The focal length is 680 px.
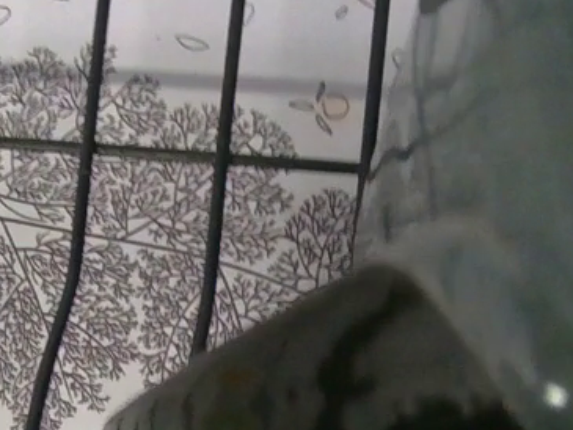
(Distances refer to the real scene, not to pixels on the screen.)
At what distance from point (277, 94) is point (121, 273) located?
0.052 metres

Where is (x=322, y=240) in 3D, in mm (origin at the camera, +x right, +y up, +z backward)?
(7, -6, -146)

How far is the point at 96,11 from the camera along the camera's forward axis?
0.507 ft

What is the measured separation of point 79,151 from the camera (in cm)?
15.1

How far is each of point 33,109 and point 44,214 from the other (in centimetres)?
2.5

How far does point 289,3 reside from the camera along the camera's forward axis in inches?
6.05

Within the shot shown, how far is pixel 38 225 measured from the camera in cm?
15.0

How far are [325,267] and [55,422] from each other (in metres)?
0.069

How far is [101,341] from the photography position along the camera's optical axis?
0.145 metres

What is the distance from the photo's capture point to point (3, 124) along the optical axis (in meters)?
0.154

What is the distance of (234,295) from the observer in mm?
145

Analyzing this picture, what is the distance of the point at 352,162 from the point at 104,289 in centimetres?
6.1

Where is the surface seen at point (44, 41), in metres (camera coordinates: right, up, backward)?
(-0.057, 0.041, -0.156)

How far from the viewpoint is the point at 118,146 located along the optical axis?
149 millimetres

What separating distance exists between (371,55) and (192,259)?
0.191 feet

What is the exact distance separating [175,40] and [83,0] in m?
0.024

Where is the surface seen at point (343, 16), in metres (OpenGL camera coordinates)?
(0.012, 0.043, -0.153)

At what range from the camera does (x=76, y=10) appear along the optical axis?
0.514 feet
